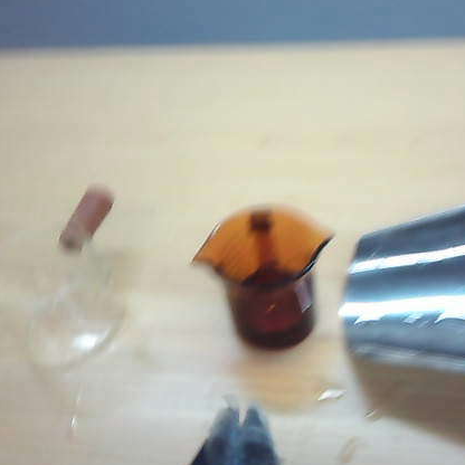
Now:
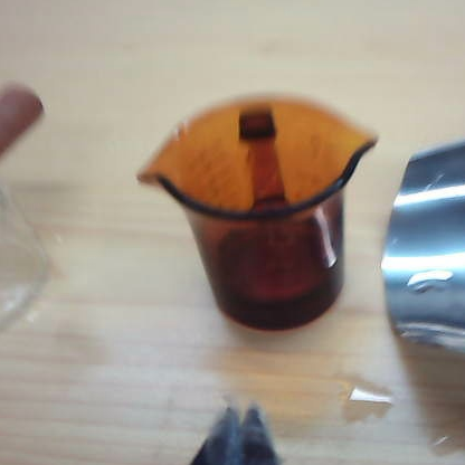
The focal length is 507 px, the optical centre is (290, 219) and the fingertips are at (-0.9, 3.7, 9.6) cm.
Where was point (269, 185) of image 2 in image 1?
[267, 262]
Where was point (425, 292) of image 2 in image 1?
[366, 327]
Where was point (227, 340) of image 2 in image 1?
[244, 356]
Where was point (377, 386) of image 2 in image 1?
[335, 382]
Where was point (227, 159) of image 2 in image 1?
[242, 246]
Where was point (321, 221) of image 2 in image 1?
[300, 285]
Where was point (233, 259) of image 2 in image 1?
[247, 309]
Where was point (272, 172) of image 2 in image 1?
[269, 251]
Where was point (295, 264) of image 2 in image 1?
[285, 311]
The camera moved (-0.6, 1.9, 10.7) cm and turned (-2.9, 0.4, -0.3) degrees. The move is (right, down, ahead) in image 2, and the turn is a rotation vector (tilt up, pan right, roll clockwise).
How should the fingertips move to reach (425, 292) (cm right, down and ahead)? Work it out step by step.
Match in image 1: (366, 327)
Lens distortion: small
With the camera's turn undone = (366, 327) rotated by (2.9, -0.4, 0.3) degrees = (361, 301)
Shift in x = 361 - 425 = -64 px
Pixels from centre = 361 - 290 = 71 px
Depth = (focal length * move right - pixels from centre * move ahead) / shift = (507 * (-0.6) - 71 * 10.7) / (-64) = (-304.2 - 759.7) / (-64) = -1063.9 / (-64) = 16.6 cm
Right of the camera = (x - centre x) * depth / focal length = (425 - 290) * 16.6 / 507 = 4.4 cm
Down from the camera = (y - centre y) * depth / focal length = (292 - 219) * 16.6 / 507 = 2.4 cm
Offset = (right, down, depth) - fingertips = (4.4, 2.4, 16.6) - (-0.9, 3.7, 9.6) = (5.3, -1.3, 7.0) cm
If I closed now, would that point be between the fingertips? no
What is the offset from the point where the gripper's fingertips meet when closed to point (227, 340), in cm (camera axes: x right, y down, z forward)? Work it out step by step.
Match in image 1: (244, 356)
Lens distortion: small, but the shift is too small to rely on once the turn is undone
Depth by eye ≈ 17.4 cm
Right of the camera = (x - centre x) * depth / focal length = (227 - 290) * 17.4 / 507 = -2.2 cm
Down from the camera = (y - centre y) * depth / focal length = (340 - 219) * 17.4 / 507 = 4.2 cm
Offset = (right, down, depth) - fingertips = (-2.2, 4.2, 17.4) - (-0.9, 3.7, 9.6) = (-1.3, 0.5, 7.8) cm
If I closed now, would that point be between the fingertips? no
